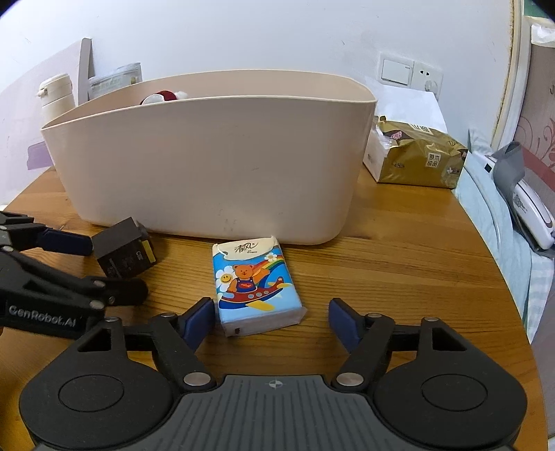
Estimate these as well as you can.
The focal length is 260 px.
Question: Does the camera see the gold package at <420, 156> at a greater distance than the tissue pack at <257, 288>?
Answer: yes

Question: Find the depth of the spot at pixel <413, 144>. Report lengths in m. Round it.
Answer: It's about 0.26 m away.

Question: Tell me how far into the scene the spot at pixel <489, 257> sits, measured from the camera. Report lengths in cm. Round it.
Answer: The depth is 21 cm.

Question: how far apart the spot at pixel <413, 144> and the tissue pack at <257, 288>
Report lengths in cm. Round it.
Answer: Roughly 25 cm in a straight line.

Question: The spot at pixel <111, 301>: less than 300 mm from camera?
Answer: yes

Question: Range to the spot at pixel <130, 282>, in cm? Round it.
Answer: About 15 cm from the camera.

